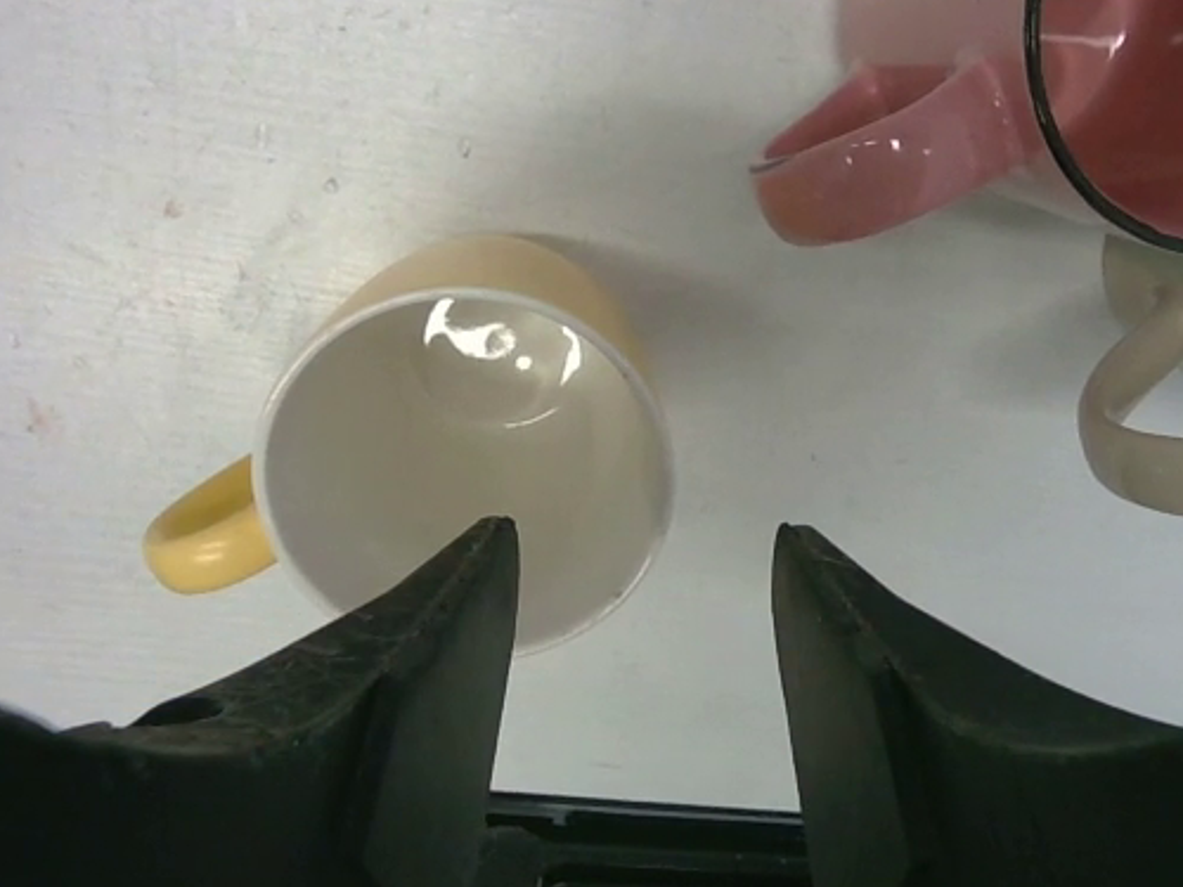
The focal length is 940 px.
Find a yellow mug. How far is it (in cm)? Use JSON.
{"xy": [467, 450], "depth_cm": 26.7}
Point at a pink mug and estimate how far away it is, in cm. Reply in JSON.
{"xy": [1165, 48], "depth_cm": 23.4}
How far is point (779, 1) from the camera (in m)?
0.25
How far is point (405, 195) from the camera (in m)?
0.26
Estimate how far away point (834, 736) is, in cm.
9.8
